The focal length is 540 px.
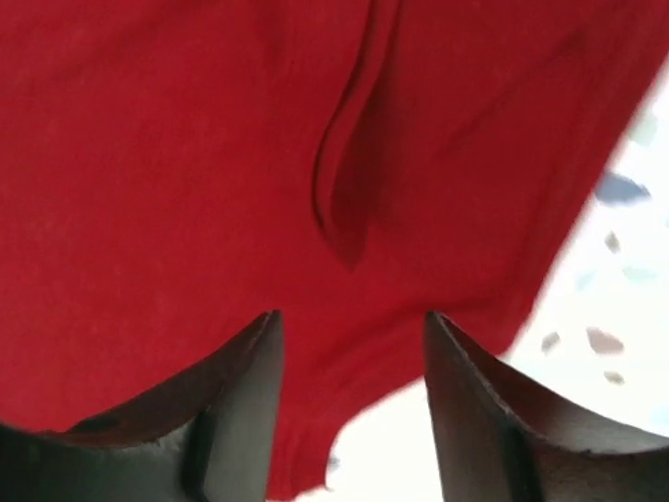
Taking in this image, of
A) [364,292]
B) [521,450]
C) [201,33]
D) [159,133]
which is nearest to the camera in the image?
[521,450]

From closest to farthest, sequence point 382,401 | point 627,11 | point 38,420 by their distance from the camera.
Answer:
point 627,11 → point 382,401 → point 38,420

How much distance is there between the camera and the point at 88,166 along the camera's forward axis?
206mm

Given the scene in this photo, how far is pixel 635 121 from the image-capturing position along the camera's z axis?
16.7 centimetres

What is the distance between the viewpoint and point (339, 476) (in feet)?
0.984

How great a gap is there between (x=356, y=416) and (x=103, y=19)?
0.199 meters

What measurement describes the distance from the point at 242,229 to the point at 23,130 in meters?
0.087

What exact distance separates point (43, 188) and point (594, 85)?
20.2cm

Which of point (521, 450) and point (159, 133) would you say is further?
point (159, 133)

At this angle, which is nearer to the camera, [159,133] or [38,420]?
[159,133]

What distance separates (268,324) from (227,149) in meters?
0.085

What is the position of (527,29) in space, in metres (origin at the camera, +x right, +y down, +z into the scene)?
(0.056, -0.064, 0.153)

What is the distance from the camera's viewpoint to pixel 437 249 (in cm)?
20.2

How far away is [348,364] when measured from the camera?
0.787 feet

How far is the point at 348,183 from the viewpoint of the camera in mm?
191

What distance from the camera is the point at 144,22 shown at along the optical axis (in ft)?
0.564

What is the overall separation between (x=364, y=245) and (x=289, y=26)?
3.25 inches

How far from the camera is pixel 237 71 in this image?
177 millimetres

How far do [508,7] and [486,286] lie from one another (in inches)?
4.02

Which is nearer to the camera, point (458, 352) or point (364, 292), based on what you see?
point (458, 352)

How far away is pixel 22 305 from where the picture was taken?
0.255 meters

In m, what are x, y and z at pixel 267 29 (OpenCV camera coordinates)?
(-0.020, -0.068, 0.166)

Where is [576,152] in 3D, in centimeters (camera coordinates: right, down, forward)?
(7.9, -3.2, 17.3)
